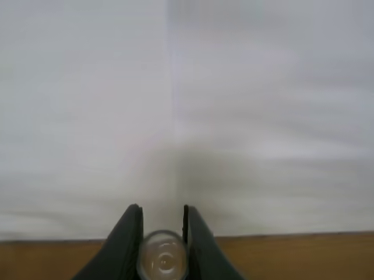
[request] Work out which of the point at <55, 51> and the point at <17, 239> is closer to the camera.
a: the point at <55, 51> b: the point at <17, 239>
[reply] a: the point at <55, 51>
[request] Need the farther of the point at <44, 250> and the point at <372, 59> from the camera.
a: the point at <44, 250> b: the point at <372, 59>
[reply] a: the point at <44, 250>
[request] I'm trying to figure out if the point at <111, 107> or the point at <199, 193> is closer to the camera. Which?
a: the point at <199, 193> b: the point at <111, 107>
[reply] b: the point at <111, 107>
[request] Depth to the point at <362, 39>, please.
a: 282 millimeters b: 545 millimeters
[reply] a: 282 millimeters
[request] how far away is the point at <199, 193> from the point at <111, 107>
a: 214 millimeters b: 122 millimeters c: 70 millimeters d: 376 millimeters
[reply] a: 214 millimeters
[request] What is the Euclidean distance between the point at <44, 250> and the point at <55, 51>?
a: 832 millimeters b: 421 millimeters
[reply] b: 421 millimeters
